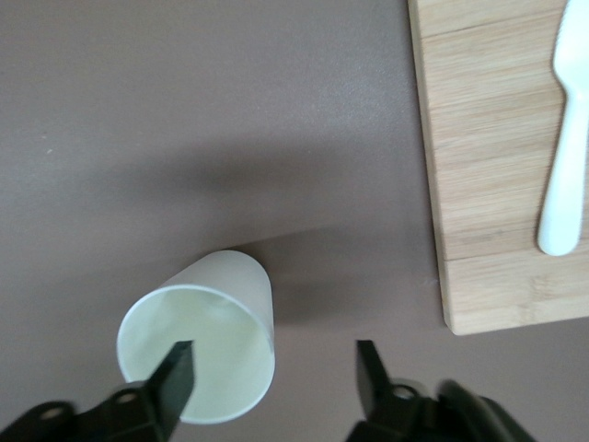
Query: After a horizontal flip of this photo, the cup would be on which side of the gripper: left or right?
Result: Right.
Query: From the camera's view, does the cup add to the count of things on the gripper's right side?
Result: No.
Query: If someone blew on the wooden cutting board at (491, 97) from the side facing the middle of the photo, which way would it drift in the image, right or left?
Result: Right.
